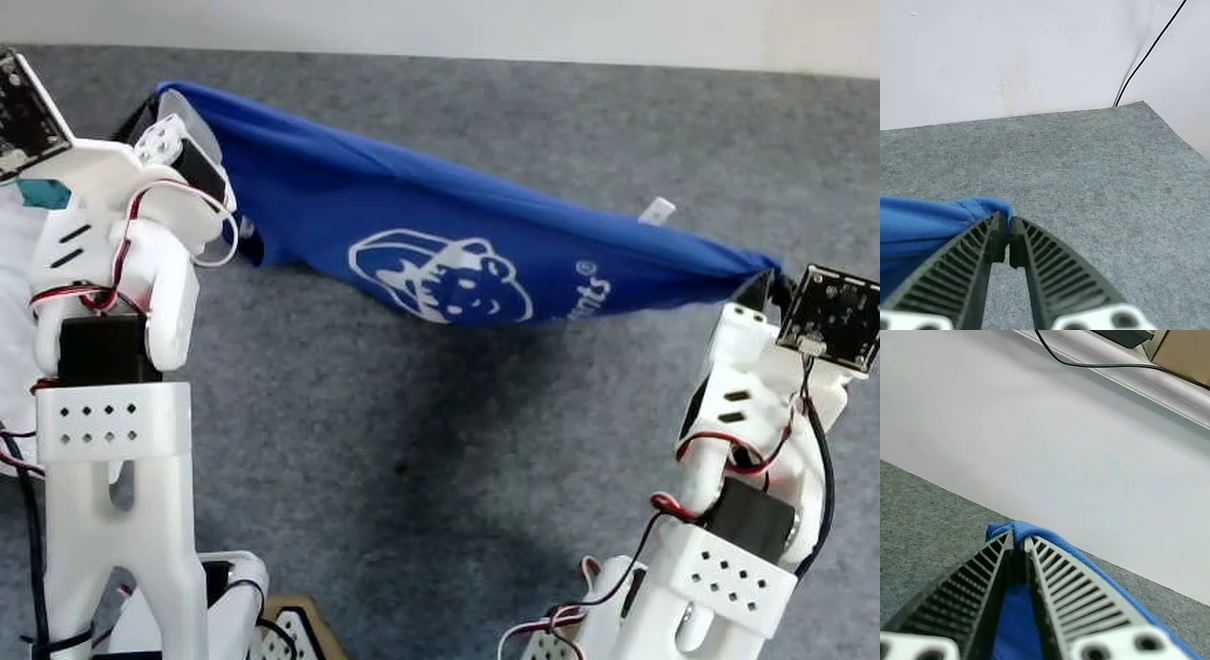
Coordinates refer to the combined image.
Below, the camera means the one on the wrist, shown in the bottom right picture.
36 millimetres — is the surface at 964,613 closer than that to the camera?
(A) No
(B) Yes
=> (A) No
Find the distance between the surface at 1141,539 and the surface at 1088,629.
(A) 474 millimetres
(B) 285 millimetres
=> (A) 474 millimetres
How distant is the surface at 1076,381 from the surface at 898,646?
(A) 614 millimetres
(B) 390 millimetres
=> (B) 390 millimetres
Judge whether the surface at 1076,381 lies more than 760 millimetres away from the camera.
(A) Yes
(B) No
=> (B) No
